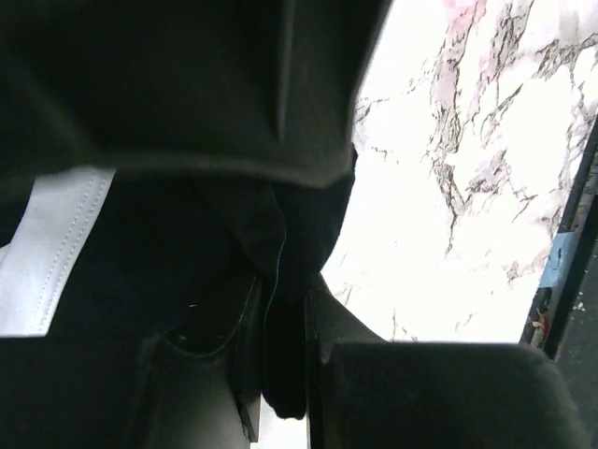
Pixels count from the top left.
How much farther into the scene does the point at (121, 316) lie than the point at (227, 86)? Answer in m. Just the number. 0.059
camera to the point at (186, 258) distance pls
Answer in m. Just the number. 0.129
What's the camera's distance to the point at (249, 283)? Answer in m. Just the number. 0.111
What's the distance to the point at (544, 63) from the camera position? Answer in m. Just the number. 0.169
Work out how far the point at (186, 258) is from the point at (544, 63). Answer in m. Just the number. 0.182
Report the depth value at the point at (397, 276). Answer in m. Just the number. 0.175
